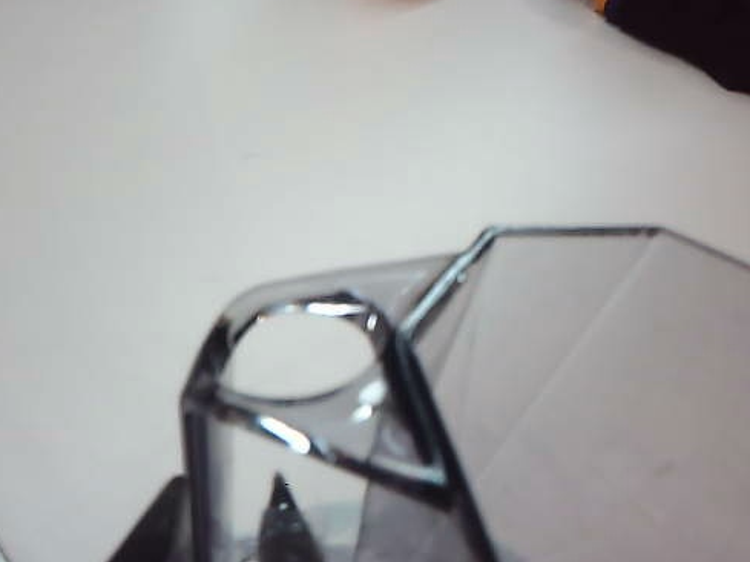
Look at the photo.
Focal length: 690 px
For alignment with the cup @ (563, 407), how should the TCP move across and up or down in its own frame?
Right: 93 mm, then down: 80 mm.
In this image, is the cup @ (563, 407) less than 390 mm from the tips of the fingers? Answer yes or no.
Yes.
